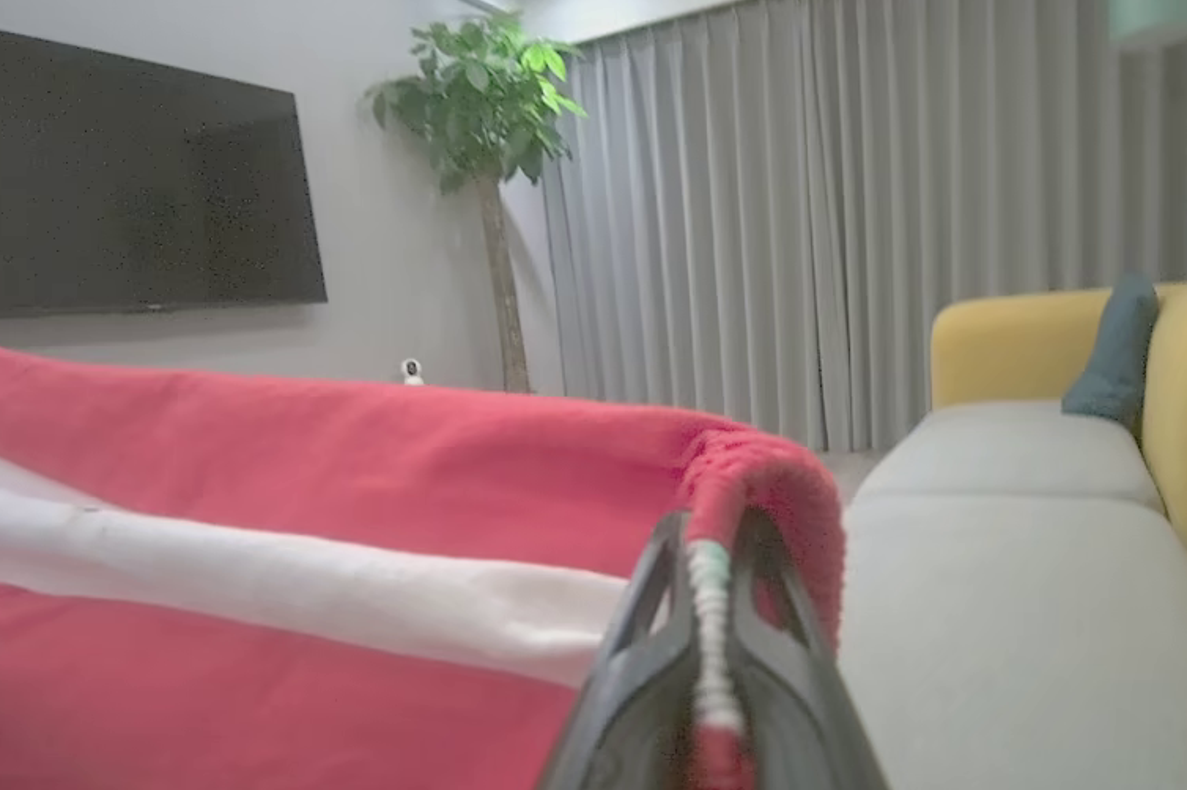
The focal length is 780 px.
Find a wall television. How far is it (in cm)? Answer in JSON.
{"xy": [68, 164], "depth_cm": 199.5}
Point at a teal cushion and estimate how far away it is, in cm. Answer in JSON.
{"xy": [1115, 347], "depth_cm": 200.0}
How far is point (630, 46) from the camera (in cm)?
364.7
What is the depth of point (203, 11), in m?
2.387
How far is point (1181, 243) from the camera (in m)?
2.950
